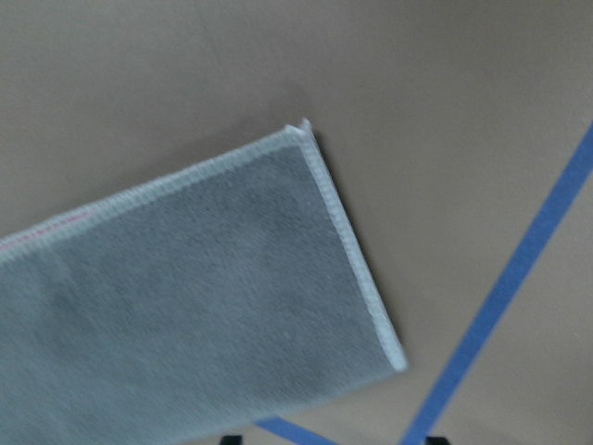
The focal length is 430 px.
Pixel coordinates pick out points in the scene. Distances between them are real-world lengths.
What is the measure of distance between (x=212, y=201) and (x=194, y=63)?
2.32 inches

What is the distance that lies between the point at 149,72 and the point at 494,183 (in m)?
0.153

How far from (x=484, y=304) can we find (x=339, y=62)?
12.3cm

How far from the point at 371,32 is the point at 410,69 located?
0.84 inches

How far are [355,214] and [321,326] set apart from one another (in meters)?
0.055

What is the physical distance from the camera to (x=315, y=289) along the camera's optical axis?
0.637 ft

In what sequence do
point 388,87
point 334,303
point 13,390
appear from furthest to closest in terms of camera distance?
point 13,390 → point 334,303 → point 388,87

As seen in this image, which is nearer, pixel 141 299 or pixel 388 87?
pixel 388 87

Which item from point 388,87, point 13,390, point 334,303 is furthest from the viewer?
point 13,390

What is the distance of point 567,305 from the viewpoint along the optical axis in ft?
0.613

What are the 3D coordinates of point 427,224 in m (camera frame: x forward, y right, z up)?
(0.186, 0.057, -0.002)

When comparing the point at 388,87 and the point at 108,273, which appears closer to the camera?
the point at 388,87

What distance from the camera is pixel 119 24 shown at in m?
0.180

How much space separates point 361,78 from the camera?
17.5cm

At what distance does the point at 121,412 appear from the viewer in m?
0.216

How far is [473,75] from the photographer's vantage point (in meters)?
0.170

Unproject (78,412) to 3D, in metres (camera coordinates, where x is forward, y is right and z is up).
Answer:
(0.219, -0.113, -0.098)

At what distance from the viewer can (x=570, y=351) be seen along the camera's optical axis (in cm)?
19.2

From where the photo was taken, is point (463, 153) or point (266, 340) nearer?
point (463, 153)

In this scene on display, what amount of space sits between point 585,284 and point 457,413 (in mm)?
83

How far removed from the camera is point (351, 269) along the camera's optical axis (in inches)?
7.54

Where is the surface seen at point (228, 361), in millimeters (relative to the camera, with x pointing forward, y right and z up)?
(205, -33, -67)

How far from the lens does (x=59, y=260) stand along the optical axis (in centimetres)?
20.1
